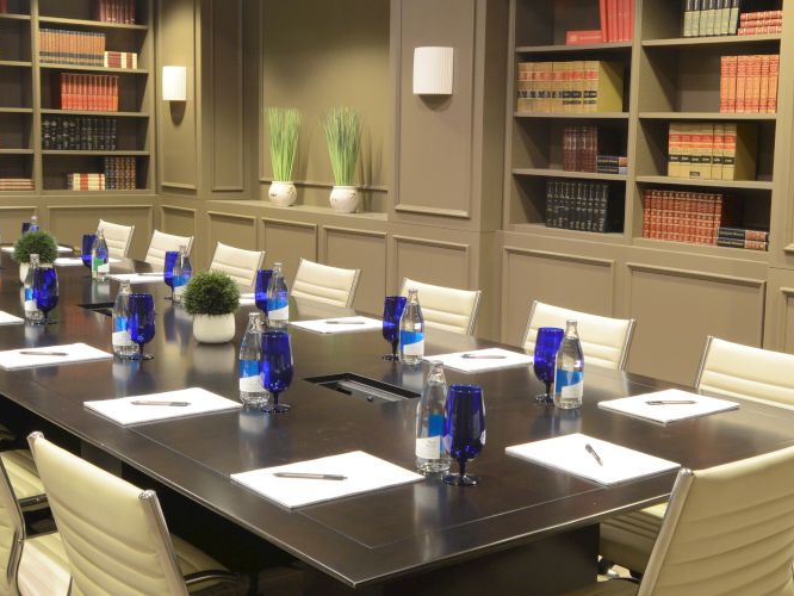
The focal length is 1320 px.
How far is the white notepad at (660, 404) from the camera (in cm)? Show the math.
Edges: (596, 403), (740, 404)
True size ≈ 31.8 cm
Apparent size = √((740 − 596)² + (404 − 403)²) = 144 px
Distance = focal length × true size / apparent size = 1320 × 31.8 / 144 = 291.5 cm
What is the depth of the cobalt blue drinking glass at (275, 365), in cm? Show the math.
Edges: (274, 328), (282, 411)
True size ≈ 17.2 cm
Apparent size = √((282 − 274)² + (411 − 328)²) = 83 px
Distance = focal length × true size / apparent size = 1320 × 17.2 / 83 = 273.5 cm
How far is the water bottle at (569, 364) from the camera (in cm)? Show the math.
Edges: (573, 321), (567, 409)
True size ≈ 19.1 cm
Apparent size = √((573 − 567)² + (409 − 321)²) = 88 px
Distance = focal length × true size / apparent size = 1320 × 19.1 / 88 = 286.5 cm
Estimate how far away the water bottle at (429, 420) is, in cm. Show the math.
Edges: (431, 363), (431, 477)
True size ≈ 19.8 cm
Apparent size = 477 − 363 = 114 px
Distance = focal length × true size / apparent size = 1320 × 19.8 / 114 = 229.3 cm
